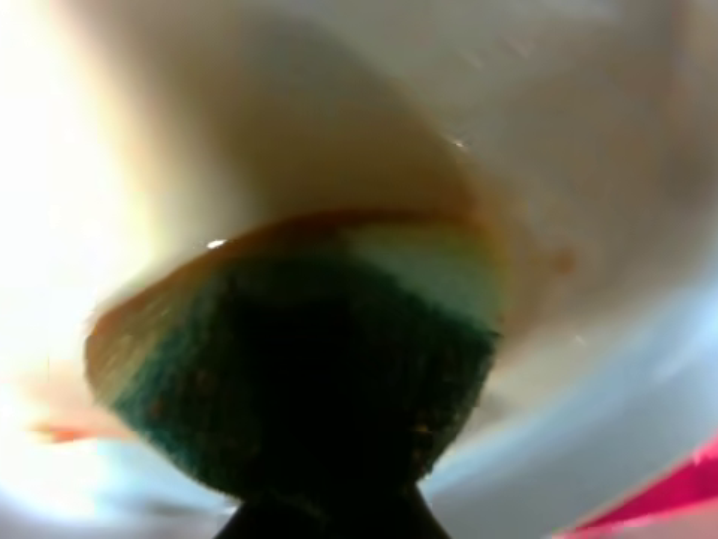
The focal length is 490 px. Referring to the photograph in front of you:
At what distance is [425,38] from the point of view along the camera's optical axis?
2.35 inches

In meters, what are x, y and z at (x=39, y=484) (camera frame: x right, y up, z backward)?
(-0.054, -0.036, -0.079)

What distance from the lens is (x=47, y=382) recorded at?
0.229ft

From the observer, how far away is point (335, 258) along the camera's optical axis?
7.3 cm

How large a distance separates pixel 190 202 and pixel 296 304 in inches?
0.82

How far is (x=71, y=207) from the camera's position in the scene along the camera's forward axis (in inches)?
2.22

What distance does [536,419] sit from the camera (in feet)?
0.394

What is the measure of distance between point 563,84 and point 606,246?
36 mm

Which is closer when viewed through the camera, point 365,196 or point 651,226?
point 365,196

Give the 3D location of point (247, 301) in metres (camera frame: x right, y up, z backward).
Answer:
(-0.016, -0.005, -0.070)

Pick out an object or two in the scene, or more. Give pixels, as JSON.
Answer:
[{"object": "green scouring sponge", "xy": [308, 376]}]

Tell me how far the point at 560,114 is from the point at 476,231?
22 mm

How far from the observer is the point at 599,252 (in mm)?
93

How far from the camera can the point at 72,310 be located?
6.5 cm

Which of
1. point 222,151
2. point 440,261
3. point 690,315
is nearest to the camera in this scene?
point 222,151

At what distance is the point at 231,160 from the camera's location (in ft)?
0.202

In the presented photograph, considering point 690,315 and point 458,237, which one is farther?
point 690,315

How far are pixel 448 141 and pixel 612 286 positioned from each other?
0.053 meters
